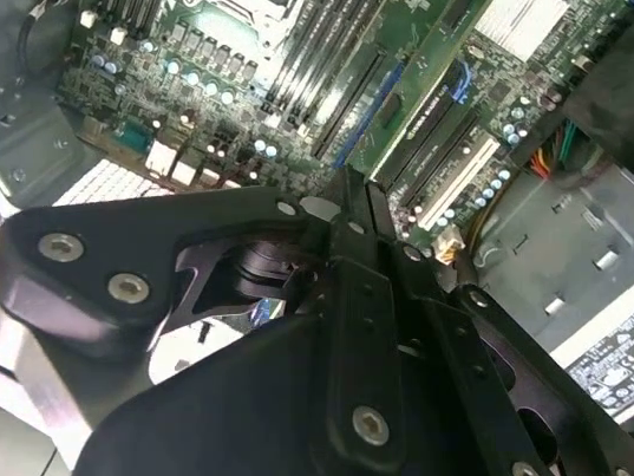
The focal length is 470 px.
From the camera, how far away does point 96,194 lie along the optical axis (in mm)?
295

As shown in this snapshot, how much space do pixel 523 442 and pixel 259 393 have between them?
0.04 meters

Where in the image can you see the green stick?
(420, 83)

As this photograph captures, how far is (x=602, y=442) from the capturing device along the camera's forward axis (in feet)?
0.29

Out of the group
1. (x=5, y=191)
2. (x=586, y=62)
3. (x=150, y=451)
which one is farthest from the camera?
(x=586, y=62)

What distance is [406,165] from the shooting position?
0.35 meters

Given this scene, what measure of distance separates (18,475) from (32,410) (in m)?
1.88

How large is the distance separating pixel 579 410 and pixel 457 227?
0.29m

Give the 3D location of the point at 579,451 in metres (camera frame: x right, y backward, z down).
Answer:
(0.051, -0.091, 0.042)

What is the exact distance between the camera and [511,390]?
0.356 ft

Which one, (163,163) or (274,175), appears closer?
(163,163)

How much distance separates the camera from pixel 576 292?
25.6cm

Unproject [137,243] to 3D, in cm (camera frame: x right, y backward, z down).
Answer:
(-3.2, -8.4, 0.1)

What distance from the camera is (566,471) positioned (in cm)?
9.3

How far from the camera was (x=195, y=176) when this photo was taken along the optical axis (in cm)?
34.5

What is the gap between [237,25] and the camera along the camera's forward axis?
0.30 m

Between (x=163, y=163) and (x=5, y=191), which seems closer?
(x=5, y=191)

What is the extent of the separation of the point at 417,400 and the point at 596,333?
0.673 feet
